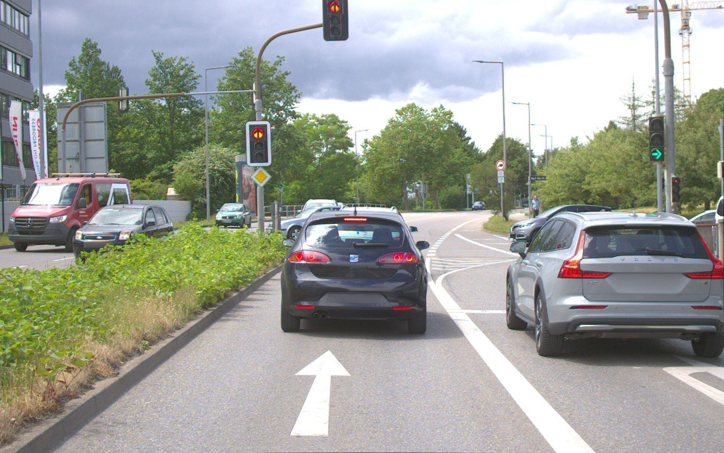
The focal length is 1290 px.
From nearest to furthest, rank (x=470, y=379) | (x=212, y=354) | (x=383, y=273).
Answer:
1. (x=470, y=379)
2. (x=212, y=354)
3. (x=383, y=273)

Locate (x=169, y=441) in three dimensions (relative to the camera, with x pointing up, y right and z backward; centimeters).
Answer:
(-143, -124, -845)

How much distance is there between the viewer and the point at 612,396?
35.3 feet

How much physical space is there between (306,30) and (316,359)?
20.8m

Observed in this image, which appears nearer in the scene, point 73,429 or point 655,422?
point 73,429

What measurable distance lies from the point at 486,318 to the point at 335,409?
27.3 ft

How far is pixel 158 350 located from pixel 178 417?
3056mm

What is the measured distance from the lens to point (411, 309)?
573 inches

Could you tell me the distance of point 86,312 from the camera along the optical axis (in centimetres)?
1238

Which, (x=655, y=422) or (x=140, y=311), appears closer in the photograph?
(x=655, y=422)

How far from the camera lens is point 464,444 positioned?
854cm

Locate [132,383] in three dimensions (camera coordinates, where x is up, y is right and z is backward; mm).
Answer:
(-1284, -1819, -10355)

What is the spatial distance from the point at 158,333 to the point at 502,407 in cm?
418

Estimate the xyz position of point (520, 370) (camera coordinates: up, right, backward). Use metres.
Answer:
(-1.40, 1.53, -12.26)

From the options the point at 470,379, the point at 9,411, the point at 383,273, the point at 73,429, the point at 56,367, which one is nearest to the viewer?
the point at 9,411

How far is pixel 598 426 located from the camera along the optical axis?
9197 millimetres

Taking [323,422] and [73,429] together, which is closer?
[73,429]

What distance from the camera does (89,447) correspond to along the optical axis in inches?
324

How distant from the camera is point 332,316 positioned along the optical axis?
48.1 feet

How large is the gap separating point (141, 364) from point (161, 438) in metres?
2.82

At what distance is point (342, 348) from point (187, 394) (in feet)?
11.7

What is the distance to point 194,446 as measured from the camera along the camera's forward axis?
841cm

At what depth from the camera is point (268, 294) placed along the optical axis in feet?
71.6
